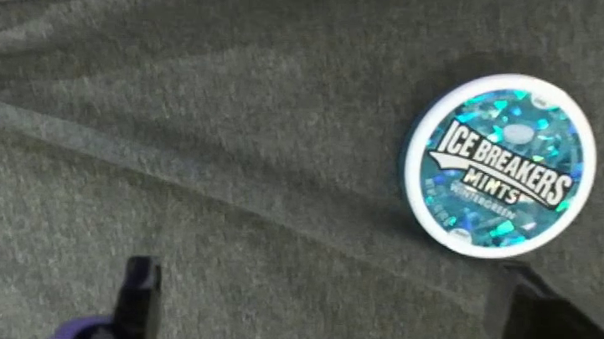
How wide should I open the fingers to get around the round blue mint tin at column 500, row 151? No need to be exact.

8 cm

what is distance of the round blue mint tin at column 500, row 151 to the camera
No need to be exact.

27 cm

